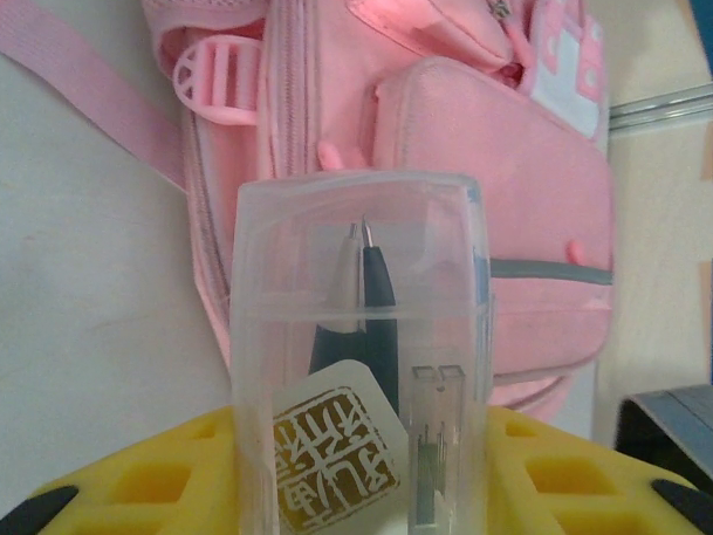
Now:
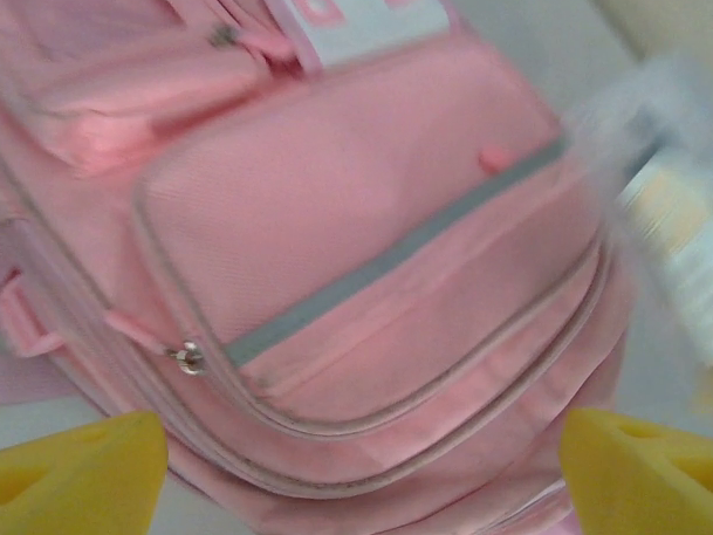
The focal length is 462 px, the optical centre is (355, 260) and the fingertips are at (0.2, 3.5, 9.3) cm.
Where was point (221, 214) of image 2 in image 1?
[444, 140]
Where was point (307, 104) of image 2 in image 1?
[519, 113]
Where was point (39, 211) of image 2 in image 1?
[315, 8]
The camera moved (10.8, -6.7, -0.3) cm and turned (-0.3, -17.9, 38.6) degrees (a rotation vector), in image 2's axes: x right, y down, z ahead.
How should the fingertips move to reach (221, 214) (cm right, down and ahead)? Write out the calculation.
Match in image 1: (444, 140)
Lens distortion: small
Corrected for the turn = (444, 140) rotated by (0.3, 17.9, -38.6) degrees = (488, 46)
Shift in x = 488 - 221 = 267 px
Pixels from centre = 488 - 355 = 133 px
Depth = (focal length × move right - pixels from centre × move ahead) / shift = (462 × 10.8 - 133 × (-0.3)) / 267 = (4989.6 - (-39.9)) / 267 = 5029.5 / 267 = 18.8 cm
Right of the camera = (x - centre x) × depth / focal length = (221 - 355) × 18.8 / 462 = -5.5 cm
Down from the camera = (y - centre y) × depth / focal length = (214 - 260) × 18.8 / 462 = -1.9 cm
From the fingertips = (right, down, depth) - fingertips = (-5.5, -1.9, 18.8) - (0.2, 3.5, 9.3) = (-5.7, -5.4, 9.5) cm
Between the fingers? no
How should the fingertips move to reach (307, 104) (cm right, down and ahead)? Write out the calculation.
Match in image 1: (519, 113)
Lens distortion: small
Corrected for the turn = (519, 113) rotated by (0.3, 17.9, -38.6) degrees = (538, -40)
Shift in x = 538 - 307 = 231 px
Pixels from centre = 538 - 355 = 183 px
Depth = (focal length × move right - pixels from centre × move ahead) / shift = (462 × 10.8 - 183 × (-0.3)) / 231 = (4989.6 - (-54.9)) / 231 = 5044.5 / 231 = 21.8 cm
Right of the camera = (x - centre x) × depth / focal length = (307 - 355) × 21.8 / 462 = -2.3 cm
Down from the camera = (y - centre y) × depth / focal length = (104 - 260) × 21.8 / 462 = -7.4 cm
From the fingertips = (right, down, depth) - fingertips = (-2.3, -7.4, 21.8) - (0.2, 3.5, 9.3) = (-2.5, -10.9, 12.5) cm
Between the fingers? no
